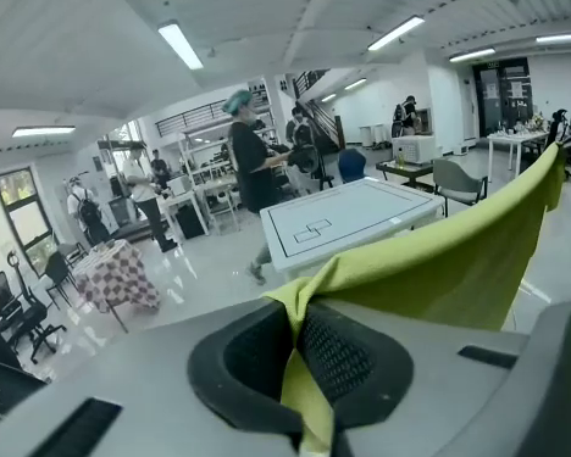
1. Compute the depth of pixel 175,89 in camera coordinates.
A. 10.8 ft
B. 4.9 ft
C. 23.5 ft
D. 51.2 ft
A
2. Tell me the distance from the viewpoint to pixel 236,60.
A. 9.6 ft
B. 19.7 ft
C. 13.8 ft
A
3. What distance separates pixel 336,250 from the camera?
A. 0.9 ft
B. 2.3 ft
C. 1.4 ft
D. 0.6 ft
B
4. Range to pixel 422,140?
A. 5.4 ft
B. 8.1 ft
A
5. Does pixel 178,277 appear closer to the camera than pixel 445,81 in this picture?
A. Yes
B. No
A
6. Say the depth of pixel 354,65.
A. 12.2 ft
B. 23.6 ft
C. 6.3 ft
A
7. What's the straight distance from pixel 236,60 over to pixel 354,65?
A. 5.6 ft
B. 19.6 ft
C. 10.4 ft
C
